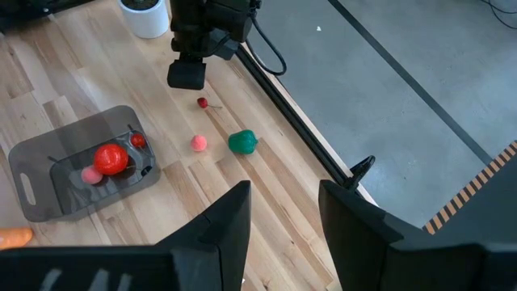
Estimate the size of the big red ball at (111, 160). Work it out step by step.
Physical size ≈ 5.5 cm
Edge pixels: (111, 144), (111, 175)
Size in pixels = 175 − 144 = 31 px
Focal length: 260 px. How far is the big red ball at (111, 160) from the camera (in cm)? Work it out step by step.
Depth = focal length × physical size ÷ size in pixels = 260 × 5.5 ÷ 31 = 46.1 cm
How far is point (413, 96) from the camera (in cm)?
176.8
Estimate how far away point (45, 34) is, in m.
0.59
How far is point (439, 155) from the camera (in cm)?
161.3
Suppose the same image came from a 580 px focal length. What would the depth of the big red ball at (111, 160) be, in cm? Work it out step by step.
Depth = focal length × physical size ÷ size in pixels = 580 × 5.5 ÷ 31 = 102.9 cm
